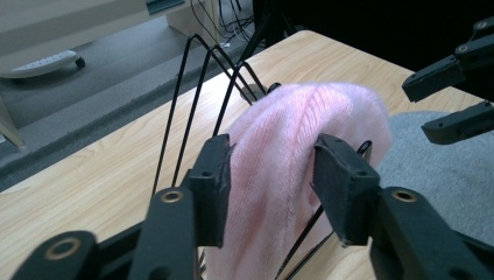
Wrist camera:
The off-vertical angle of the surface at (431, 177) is 90°.
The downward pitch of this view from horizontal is 49°.
